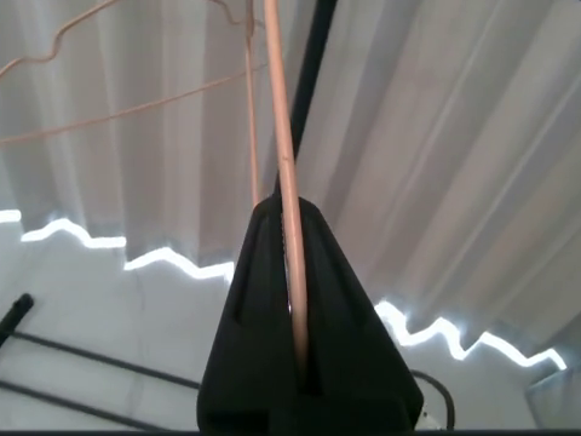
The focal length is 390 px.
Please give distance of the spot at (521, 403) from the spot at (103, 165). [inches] 59.5 inches
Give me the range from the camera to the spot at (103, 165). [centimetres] 117.4 centimetres
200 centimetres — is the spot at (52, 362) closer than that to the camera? yes
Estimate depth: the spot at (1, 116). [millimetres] 1076 millimetres
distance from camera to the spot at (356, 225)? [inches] 46.7 inches
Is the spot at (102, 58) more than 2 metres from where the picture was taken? no
